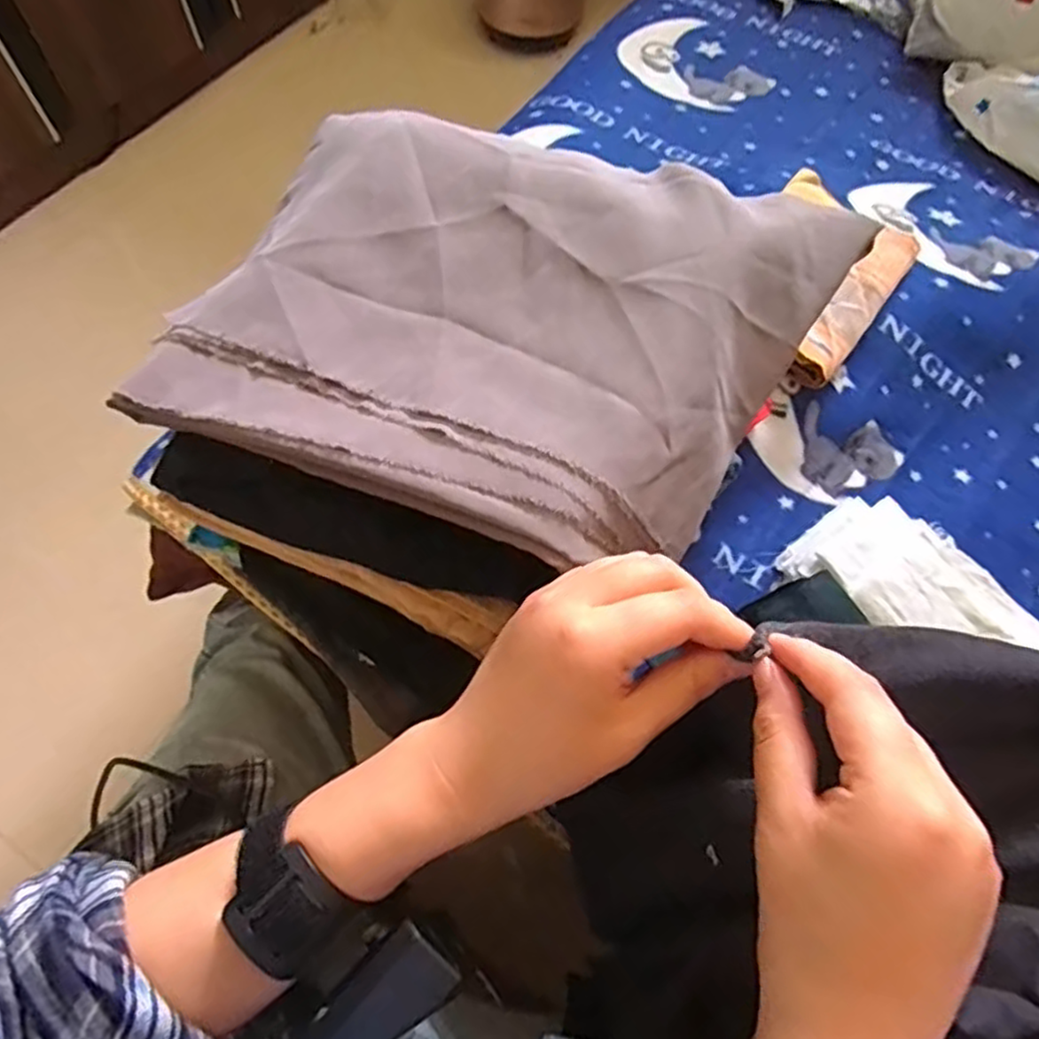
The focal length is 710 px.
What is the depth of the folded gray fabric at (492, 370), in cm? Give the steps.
Endpoints: (169, 319), (710, 508)
Actual size ≈ 29.7 cm
Size in pixels = √((710 - 169)² + (508 - 319)²) = 573 px
Distance = focal length · actual size / size in pixels = 710 · 29.7 / 573 = 36.8 cm
